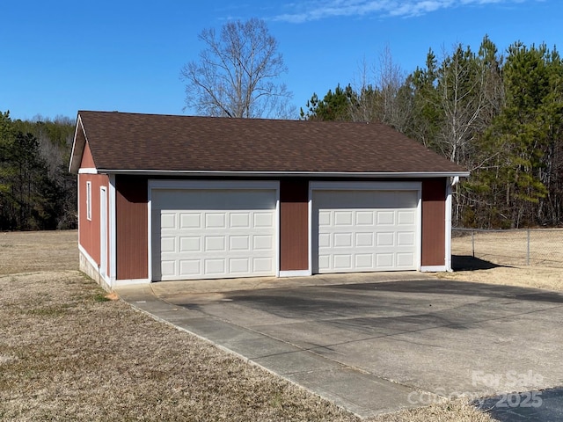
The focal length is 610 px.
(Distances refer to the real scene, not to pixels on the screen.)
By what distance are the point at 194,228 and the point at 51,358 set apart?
23.2ft

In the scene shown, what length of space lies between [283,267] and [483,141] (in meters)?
21.6

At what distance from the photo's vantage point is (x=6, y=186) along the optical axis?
44156 millimetres

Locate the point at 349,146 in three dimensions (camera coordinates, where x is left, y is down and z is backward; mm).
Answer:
(-1915, -1816, -17266)

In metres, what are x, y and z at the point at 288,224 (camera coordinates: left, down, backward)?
(-0.16, 0.33, -15.10)

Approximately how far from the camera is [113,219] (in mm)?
13539

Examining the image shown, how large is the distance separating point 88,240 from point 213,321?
31.3 ft

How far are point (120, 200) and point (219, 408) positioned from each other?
28.8 feet

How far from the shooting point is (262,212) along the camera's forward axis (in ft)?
49.2

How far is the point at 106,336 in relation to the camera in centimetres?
885

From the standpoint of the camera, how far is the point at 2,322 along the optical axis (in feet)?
33.7

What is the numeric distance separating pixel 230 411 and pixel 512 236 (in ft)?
92.1

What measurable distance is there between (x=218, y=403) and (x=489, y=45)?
39269mm

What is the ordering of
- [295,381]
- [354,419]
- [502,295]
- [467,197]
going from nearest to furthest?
[354,419] → [295,381] → [502,295] → [467,197]

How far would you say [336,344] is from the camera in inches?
320

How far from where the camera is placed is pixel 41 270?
66.7ft

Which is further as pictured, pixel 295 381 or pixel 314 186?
pixel 314 186

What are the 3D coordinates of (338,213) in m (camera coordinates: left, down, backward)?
(-1.44, 0.06, -15.62)

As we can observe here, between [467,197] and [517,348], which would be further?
[467,197]

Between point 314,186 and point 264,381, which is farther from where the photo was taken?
point 314,186

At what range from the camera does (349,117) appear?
41.0 meters

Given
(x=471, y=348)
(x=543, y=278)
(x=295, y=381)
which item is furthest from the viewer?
(x=543, y=278)

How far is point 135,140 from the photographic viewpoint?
1534 cm
